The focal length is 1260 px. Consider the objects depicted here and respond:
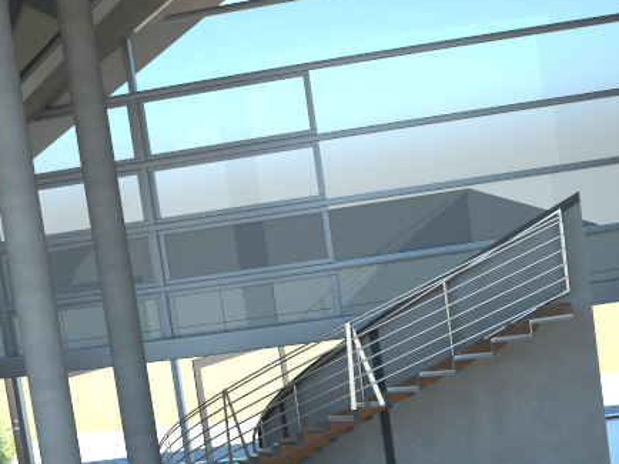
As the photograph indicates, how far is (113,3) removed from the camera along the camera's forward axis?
15.9m

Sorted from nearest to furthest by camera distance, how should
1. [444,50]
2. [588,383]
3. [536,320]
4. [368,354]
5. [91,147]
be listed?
[536,320] < [588,383] < [368,354] < [91,147] < [444,50]

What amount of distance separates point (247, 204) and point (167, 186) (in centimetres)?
118

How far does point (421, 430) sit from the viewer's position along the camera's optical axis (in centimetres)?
1269

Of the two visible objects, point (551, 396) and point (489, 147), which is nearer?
point (551, 396)

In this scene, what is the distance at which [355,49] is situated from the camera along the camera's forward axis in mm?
17520

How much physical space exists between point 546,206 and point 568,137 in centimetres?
95

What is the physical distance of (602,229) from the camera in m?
17.4

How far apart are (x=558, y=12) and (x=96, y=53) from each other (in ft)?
22.0

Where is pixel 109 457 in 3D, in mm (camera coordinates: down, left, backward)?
(3453, 3074, -19089)

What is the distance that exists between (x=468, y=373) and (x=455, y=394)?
259 millimetres

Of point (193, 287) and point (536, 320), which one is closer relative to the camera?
point (536, 320)

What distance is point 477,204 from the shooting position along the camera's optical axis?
689 inches

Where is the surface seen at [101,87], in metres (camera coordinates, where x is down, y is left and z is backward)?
(-1.58, 2.28, -13.99)

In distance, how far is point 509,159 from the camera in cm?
1745

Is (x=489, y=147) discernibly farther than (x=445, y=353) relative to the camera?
Yes

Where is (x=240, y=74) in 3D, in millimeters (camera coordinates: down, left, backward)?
(-2143, 958, -17610)

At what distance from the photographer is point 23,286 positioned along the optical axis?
11628mm

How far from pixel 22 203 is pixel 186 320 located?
6577 millimetres

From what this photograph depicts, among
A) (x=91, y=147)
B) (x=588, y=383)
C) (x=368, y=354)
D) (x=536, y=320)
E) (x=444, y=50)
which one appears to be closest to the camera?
(x=536, y=320)

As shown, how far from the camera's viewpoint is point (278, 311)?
17740 mm

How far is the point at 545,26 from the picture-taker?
683 inches

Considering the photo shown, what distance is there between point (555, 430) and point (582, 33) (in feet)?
23.2
